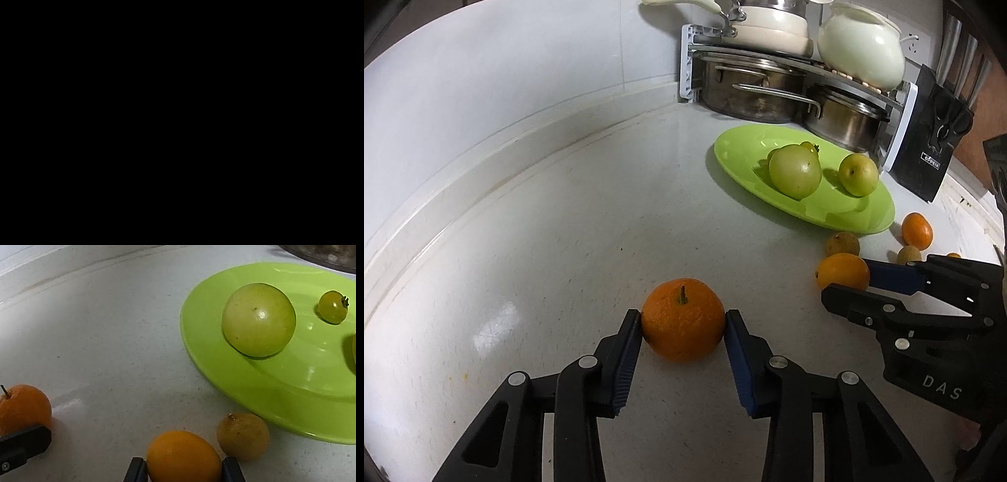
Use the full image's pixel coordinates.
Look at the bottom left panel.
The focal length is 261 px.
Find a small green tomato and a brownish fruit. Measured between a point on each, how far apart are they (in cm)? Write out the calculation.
Small green tomato: at (332, 307), depth ~ 18.6 cm
Brownish fruit: at (243, 435), depth ~ 12.1 cm
Difference across the image ~ 13.5 cm
Depth difference = 18.6 - 12.1 = 6.5 cm
Total distance = sqrt(difference across the image**2 + depth difference**2) = sqrt(13.5**2 + 6.5**2) = 15.0 cm
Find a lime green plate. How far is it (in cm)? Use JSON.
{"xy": [302, 416], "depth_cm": 13.1}
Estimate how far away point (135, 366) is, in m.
0.189
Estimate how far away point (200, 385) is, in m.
0.173
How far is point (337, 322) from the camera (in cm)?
19.4
